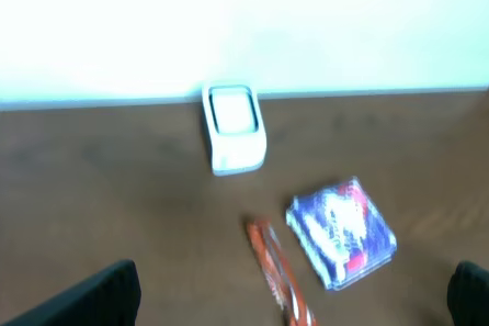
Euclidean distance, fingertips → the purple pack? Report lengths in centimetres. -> 42.8 cm
